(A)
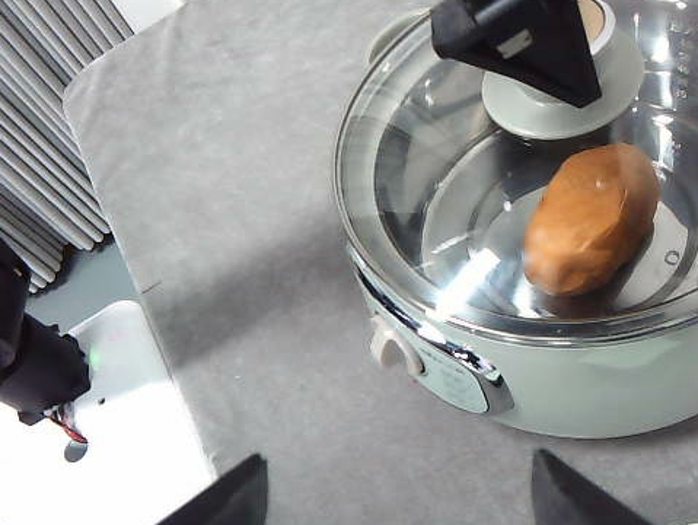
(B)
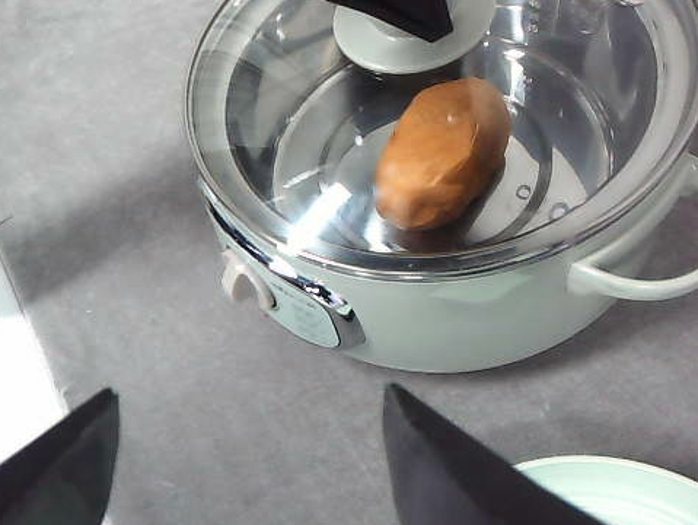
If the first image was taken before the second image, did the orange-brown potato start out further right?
Yes

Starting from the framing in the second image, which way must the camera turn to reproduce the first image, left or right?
Left

